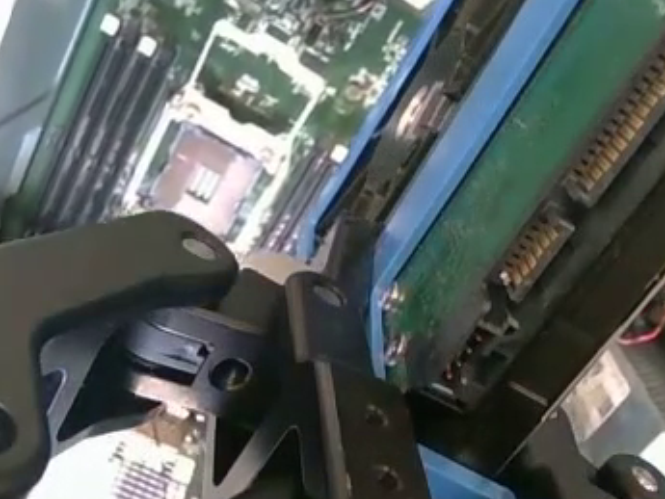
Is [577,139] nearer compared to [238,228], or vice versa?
[577,139]

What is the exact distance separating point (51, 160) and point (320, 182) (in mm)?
160

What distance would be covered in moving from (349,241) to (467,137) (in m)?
0.03

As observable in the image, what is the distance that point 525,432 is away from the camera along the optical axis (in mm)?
105

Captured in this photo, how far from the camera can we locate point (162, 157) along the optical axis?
463 mm

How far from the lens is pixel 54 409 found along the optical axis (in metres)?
0.09

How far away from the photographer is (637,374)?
398 mm

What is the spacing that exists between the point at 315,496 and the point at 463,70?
0.09 meters

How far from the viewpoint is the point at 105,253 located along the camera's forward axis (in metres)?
0.10

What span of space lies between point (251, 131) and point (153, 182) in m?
0.07

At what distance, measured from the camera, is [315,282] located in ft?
0.39

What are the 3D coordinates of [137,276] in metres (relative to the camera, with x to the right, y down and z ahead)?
(-0.025, 0.004, 0.099)

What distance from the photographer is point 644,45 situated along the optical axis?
0.306ft

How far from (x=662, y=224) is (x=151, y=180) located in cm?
40.6

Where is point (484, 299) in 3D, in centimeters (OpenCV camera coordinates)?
(2.1, 0.7, 10.3)

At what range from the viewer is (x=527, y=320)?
102 mm

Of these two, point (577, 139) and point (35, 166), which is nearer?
point (577, 139)

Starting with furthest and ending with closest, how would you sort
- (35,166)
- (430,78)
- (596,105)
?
(35,166), (430,78), (596,105)

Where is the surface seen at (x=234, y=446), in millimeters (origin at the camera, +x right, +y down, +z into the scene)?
(-14, 29, 111)

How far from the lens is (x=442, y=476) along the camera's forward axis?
101 mm

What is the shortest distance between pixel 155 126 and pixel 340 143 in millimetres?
107

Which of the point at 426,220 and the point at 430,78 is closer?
the point at 426,220

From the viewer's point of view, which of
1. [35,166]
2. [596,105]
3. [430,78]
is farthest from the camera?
[35,166]
